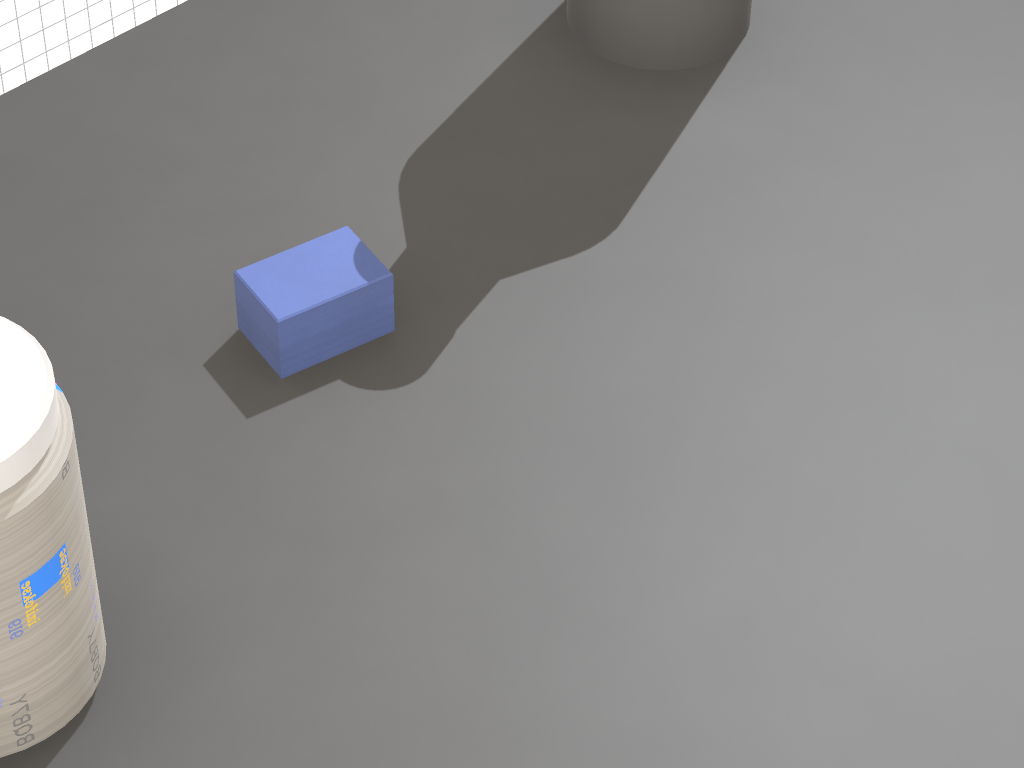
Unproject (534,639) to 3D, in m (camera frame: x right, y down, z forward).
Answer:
(0.007, 0.082, 0.835)

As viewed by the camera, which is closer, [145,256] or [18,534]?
[18,534]

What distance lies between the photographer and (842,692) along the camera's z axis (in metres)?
0.821

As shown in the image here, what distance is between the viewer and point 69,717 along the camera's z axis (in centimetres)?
80.1

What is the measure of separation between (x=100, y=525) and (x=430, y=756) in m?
0.147

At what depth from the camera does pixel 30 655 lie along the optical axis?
2.525 feet

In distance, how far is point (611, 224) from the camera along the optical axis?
98.3 cm

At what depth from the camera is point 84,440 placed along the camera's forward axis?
898 millimetres

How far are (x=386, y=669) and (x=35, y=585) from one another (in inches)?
4.94

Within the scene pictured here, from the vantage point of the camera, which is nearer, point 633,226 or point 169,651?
point 169,651

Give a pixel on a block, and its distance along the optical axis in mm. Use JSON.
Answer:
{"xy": [314, 301], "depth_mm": 908}

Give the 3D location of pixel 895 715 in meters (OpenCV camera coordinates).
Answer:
(0.120, 0.103, 0.814)

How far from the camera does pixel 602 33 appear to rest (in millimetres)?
1051

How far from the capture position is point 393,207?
0.989 m

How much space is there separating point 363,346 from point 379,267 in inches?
1.21

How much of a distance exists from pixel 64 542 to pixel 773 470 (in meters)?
0.256

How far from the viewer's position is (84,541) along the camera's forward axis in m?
0.777

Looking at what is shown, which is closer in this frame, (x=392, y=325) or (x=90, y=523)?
(x=90, y=523)
